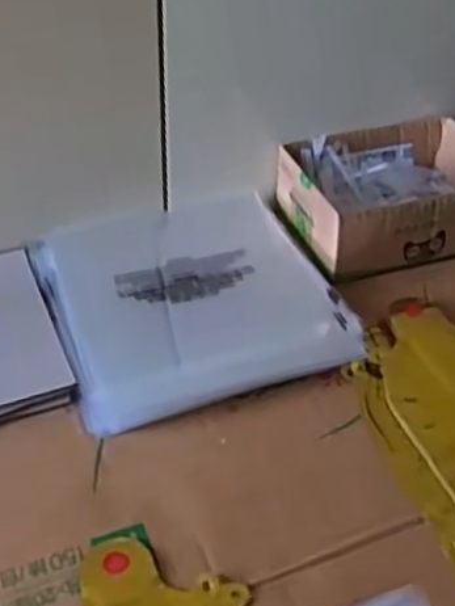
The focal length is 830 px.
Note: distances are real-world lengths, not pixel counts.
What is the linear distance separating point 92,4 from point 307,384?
370mm

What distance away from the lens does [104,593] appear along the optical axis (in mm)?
509

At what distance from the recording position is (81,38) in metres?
0.705

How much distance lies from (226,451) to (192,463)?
25mm

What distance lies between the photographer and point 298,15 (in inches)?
32.81

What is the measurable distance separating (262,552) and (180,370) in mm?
153

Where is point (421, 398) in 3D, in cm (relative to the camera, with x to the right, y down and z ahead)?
(14.5, 6.9, 63.5)

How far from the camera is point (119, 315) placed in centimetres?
66.4

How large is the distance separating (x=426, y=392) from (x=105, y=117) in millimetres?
363

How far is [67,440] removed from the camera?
1.945ft

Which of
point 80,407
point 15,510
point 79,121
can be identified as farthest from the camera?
point 79,121

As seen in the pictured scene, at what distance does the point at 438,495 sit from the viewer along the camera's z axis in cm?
56.3

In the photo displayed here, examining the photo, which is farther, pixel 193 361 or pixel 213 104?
pixel 213 104

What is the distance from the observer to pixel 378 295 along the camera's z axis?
0.733 meters

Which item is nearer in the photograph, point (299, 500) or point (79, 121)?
point (299, 500)

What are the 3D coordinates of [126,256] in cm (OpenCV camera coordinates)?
(-8.8, -4.1, 72.3)

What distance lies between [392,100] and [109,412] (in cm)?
47.4

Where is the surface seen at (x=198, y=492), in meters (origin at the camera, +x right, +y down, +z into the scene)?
(-0.019, 0.121, 0.564)

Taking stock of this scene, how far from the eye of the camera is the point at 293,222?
765 millimetres

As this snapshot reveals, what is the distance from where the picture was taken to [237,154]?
853 mm

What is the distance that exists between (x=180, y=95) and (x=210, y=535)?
45.7 cm

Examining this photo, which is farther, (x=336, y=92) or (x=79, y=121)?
(x=336, y=92)

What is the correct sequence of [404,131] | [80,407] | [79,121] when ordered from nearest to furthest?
[80,407]
[79,121]
[404,131]
